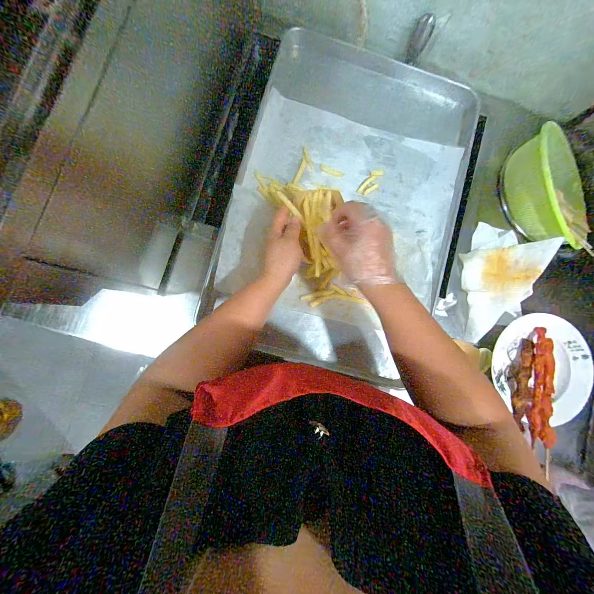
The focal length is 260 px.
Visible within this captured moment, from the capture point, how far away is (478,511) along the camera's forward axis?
0.730 ft

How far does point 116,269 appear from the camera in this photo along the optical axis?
0.35m

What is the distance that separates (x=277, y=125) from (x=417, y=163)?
10.67 inches

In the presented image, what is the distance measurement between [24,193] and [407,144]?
55.8 cm

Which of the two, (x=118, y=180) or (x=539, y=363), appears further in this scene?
(x=539, y=363)

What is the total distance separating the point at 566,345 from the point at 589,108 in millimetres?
446

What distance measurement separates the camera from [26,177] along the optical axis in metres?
0.21

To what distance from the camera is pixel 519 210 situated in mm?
527

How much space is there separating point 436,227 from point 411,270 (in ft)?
0.30

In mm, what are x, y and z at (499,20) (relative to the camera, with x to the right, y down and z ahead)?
(348, -475, 455)

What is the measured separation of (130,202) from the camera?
349 mm

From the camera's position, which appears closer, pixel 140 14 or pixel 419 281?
pixel 140 14

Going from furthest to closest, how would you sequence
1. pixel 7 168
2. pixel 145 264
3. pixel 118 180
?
pixel 145 264, pixel 118 180, pixel 7 168

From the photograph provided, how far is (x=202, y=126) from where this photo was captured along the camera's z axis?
43.6 centimetres

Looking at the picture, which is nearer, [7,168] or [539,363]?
[7,168]

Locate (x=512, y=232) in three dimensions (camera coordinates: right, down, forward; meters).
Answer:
(0.411, -0.122, 0.504)

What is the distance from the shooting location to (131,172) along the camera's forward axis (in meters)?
0.34

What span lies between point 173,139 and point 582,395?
818 mm

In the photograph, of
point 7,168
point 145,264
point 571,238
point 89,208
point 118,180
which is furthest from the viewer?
point 571,238

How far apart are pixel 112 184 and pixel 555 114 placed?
79.5 centimetres

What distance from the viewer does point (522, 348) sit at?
486mm

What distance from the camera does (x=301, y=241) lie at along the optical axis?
398 mm

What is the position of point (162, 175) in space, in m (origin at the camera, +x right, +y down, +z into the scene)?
(-0.200, -0.180, 0.394)
